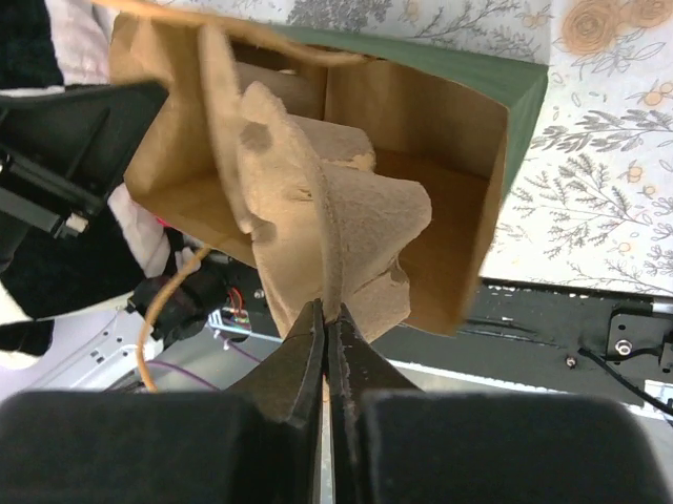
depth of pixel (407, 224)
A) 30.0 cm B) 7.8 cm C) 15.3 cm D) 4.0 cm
C
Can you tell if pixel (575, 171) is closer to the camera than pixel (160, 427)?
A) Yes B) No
B
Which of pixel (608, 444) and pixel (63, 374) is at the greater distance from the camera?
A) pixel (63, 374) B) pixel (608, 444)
A
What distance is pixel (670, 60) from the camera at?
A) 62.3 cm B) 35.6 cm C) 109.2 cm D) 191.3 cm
B
